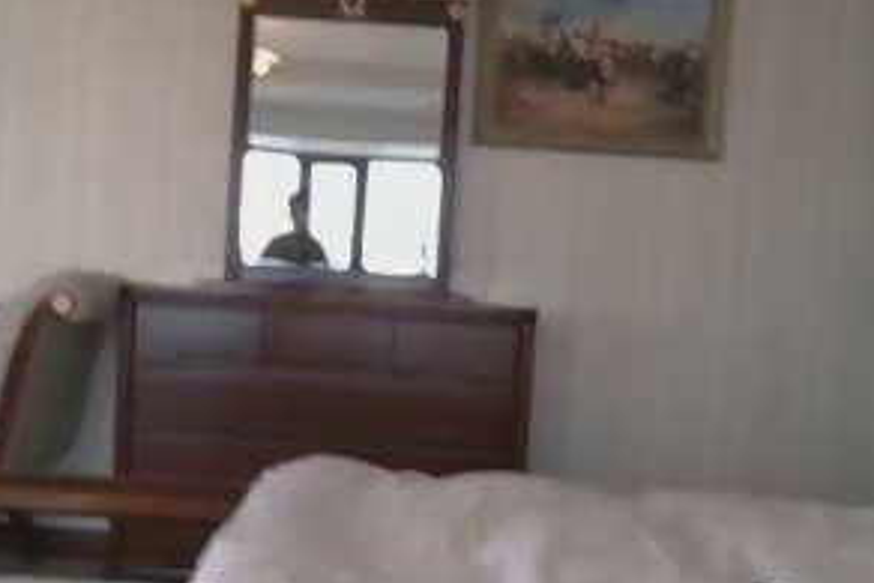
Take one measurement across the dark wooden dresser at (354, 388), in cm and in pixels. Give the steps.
Physical span ≈ 113.0 cm
Edge pixels: (121, 379), (528, 395)
Span in pixels = √((528 − 121)² + (395 − 379)²) = 407 px
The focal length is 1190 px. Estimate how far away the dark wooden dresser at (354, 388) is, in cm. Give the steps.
Distance = focal length × physical span / span in pixels = 1190 × 113.0 / 407 = 330.4 cm
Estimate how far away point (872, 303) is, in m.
3.852
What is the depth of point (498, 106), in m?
3.767
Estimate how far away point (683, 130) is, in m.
3.800
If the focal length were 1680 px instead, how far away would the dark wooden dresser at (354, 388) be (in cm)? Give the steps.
Distance = focal length × physical span / span in pixels = 1680 × 113.0 / 407 = 466.4 cm
